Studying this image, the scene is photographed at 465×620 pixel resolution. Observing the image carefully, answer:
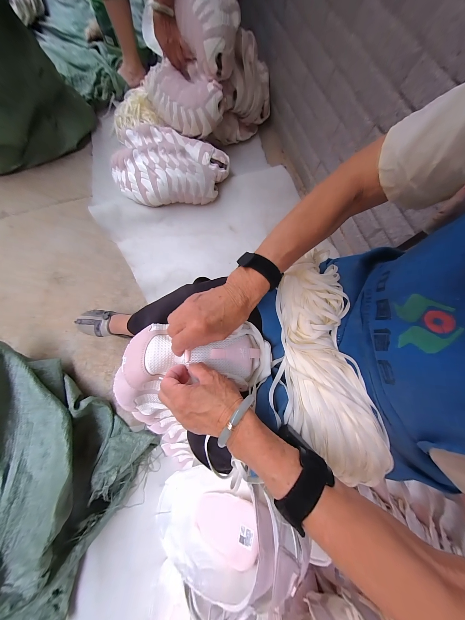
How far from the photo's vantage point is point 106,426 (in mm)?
620

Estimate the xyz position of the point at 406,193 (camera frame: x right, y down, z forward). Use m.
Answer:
(0.188, -0.126, 0.216)

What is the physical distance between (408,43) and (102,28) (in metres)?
1.451

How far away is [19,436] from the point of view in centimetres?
52.0

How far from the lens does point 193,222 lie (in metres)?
0.831

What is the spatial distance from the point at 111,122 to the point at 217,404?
4.699 ft

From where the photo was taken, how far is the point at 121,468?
52.8 centimetres

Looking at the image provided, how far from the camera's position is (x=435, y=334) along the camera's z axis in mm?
211

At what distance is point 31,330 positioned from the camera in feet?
2.295

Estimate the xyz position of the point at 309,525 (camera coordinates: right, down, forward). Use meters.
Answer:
(0.068, 0.189, 0.175)

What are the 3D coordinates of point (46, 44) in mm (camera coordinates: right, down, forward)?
(-1053, -1500, 1127)

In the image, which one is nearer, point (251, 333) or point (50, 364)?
point (251, 333)

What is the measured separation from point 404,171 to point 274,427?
0.334 meters

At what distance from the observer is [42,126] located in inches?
35.24

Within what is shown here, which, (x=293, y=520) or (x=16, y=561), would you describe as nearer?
(x=293, y=520)

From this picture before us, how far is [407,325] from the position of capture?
0.238m

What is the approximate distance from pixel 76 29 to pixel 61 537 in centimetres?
243.2

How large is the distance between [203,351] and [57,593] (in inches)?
30.66

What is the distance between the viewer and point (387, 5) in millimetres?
468

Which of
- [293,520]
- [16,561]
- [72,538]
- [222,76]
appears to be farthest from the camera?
[222,76]

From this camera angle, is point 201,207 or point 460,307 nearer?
point 460,307

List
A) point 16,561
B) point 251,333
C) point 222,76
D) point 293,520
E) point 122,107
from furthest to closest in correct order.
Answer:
point 122,107 → point 222,76 → point 16,561 → point 251,333 → point 293,520

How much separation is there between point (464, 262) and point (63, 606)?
106.8 cm
